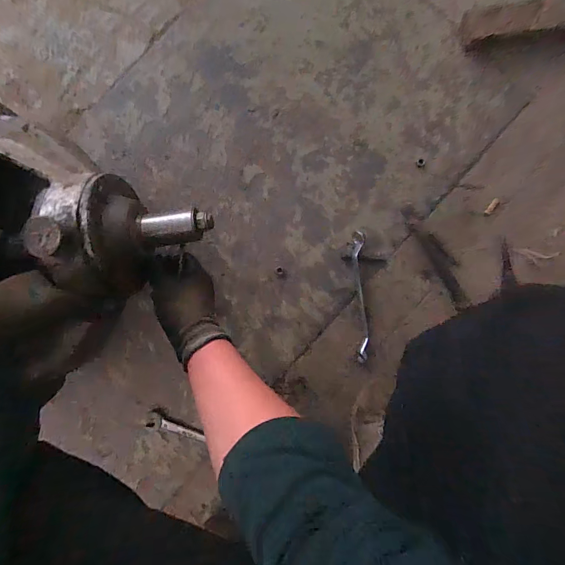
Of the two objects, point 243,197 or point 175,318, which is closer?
point 175,318

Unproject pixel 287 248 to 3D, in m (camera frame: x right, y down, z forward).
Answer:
(0.011, -0.072, 0.676)

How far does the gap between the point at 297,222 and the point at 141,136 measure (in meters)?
0.361

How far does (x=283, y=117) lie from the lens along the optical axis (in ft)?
2.182

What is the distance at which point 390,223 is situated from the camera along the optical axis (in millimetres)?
659

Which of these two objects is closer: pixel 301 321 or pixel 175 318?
pixel 175 318

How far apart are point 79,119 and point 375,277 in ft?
2.234

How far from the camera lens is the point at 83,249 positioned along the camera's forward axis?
37.3cm

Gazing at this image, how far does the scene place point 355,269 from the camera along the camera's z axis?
65.6cm

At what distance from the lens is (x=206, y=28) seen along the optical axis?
65.5 centimetres

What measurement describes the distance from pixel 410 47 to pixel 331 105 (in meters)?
0.202

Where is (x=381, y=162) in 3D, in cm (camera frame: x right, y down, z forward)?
(20.1, -24.5, 65.4)

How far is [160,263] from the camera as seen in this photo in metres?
0.469

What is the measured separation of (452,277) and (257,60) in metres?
0.591

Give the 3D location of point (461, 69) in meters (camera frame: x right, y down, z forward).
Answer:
(0.369, -0.439, 0.639)

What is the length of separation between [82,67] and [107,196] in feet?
1.577

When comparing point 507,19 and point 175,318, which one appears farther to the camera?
point 507,19

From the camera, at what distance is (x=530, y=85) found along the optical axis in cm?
63.3

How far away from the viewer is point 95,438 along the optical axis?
69.7 centimetres

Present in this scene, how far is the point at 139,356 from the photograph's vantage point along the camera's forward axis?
714mm

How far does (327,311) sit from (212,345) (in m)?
0.319
